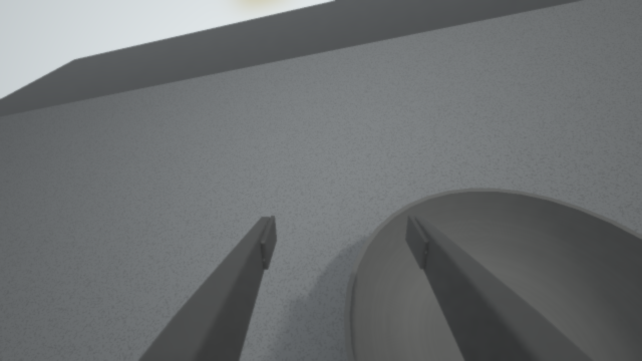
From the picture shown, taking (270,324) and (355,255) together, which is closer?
(270,324)

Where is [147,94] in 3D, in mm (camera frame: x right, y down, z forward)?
(-385, -190, 579)

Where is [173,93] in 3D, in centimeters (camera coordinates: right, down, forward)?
(-30.9, -18.2, 55.0)

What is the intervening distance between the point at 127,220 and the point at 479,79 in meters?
0.475

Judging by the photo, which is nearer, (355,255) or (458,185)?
(355,255)

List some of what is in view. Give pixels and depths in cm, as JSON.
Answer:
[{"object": "bowl", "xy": [522, 251], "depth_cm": 17.2}]

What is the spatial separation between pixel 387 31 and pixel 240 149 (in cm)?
253.9

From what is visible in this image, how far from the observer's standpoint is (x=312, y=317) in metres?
0.181

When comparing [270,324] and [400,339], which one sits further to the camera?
[270,324]

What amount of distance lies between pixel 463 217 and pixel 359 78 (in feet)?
1.055

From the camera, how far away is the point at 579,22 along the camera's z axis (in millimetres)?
426

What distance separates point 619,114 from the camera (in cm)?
26.3

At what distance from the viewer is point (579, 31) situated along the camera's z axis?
0.404 m

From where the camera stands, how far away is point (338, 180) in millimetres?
272

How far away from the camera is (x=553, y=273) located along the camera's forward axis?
162 millimetres

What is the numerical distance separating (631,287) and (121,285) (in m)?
0.355

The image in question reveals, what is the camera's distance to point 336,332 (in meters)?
0.172

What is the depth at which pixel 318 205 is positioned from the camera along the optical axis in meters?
0.254
